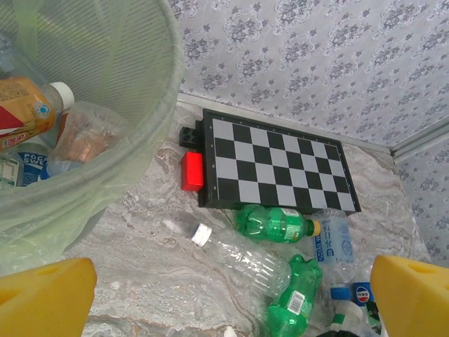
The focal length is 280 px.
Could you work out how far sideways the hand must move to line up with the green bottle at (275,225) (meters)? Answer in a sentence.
The lateral move that lines the hand up with the green bottle at (275,225) is 0.073 m right.
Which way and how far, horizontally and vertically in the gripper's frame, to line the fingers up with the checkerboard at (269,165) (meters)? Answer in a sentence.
To center the checkerboard at (269,165) on the tool axis, the gripper moves 0.072 m right and 0.149 m down.
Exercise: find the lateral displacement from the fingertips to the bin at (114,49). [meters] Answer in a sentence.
To line the gripper up with the bin, it needs to move 0.114 m left.
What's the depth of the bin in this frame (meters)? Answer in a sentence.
In camera coordinates, the bin has a depth of 0.266 m.
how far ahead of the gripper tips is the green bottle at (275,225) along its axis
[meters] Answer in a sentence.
Depth-wise, along the approach, the green bottle at (275,225) lies in front of the fingers by 0.301 m.
